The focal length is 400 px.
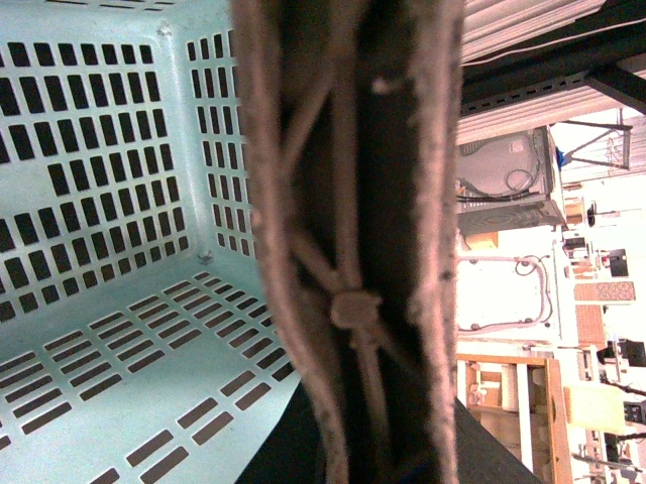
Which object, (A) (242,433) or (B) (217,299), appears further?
(B) (217,299)

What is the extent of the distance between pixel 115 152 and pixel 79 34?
0.257 feet

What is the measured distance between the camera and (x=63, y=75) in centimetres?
26.2

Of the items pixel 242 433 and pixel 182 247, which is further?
pixel 182 247

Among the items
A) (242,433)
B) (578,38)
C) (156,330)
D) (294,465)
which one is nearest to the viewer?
(294,465)

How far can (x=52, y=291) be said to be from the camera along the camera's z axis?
0.961ft

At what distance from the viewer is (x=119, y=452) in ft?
0.723

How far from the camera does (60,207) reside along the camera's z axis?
282mm

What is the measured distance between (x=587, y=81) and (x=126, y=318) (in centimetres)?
76.5

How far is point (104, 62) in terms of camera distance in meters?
0.276

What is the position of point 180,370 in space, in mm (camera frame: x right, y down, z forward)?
(-95, 83, 267)

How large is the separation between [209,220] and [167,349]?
11.9 cm

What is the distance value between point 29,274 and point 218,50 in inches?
8.10

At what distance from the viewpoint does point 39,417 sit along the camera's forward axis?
0.238 meters

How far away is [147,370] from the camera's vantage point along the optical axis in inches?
10.50

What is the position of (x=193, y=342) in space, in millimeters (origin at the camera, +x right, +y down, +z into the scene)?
(-93, 69, 288)

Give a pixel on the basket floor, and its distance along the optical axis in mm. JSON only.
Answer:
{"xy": [102, 334], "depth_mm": 296}

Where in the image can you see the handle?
(348,253)

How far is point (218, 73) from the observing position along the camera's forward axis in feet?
0.940
